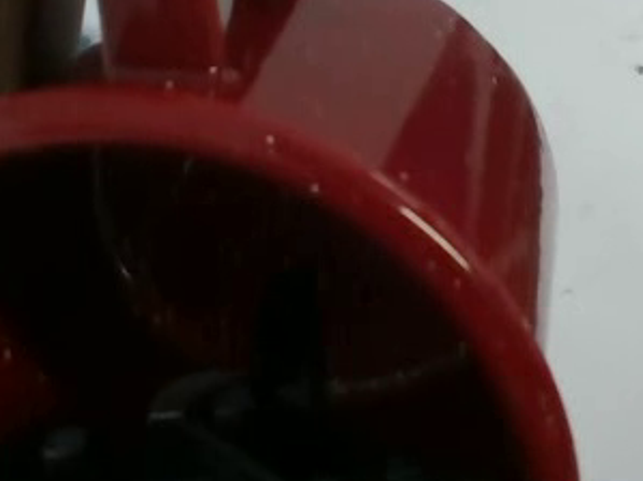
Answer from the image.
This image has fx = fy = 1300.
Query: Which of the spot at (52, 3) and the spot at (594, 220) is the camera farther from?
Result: The spot at (594, 220).
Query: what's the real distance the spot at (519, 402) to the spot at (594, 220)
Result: 35.2 centimetres.
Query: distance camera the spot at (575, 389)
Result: 45.1 centimetres.
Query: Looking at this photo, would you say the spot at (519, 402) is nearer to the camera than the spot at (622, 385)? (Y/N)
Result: Y.
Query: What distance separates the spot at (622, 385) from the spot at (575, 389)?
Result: 1.9 centimetres.
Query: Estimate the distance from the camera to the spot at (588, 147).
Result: 49.4 centimetres.
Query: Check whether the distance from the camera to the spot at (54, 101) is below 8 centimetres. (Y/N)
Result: N.
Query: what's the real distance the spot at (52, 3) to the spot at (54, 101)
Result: 5.5 centimetres.
